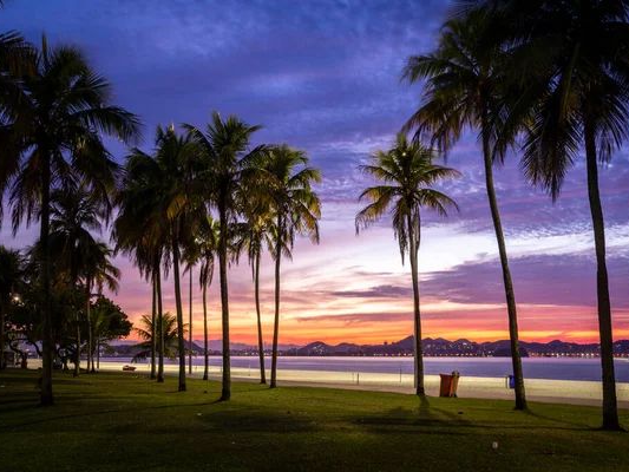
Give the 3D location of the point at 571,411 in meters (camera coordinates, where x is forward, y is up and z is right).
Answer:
(17.50, -5.08, 7.45)

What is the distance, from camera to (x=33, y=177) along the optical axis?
63.4 feet

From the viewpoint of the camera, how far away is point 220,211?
22147 mm

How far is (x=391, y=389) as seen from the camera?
28.3m

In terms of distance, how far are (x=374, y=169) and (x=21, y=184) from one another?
535 inches

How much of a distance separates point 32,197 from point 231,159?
21.8 feet

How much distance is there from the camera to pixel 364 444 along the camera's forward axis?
10944mm

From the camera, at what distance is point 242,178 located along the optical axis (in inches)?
849

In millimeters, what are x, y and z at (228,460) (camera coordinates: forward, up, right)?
(9406, -3478, -1333)

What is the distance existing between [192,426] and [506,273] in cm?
1029

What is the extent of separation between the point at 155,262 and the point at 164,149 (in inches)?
338

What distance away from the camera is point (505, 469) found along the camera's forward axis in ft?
29.3

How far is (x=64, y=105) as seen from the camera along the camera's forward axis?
1816 centimetres

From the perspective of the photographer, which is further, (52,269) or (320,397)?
(52,269)

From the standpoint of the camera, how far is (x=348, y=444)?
10924mm

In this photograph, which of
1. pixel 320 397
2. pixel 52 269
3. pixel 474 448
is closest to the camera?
pixel 474 448

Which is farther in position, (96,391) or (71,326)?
(71,326)

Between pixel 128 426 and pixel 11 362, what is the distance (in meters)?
67.9

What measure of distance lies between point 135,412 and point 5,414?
315cm

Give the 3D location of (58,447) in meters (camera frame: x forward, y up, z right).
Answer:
(10.45, -3.63, -4.39)

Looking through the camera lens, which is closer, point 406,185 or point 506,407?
point 506,407

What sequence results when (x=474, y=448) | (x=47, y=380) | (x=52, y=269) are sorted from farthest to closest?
(x=52, y=269) → (x=47, y=380) → (x=474, y=448)

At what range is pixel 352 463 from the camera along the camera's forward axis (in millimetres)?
9260
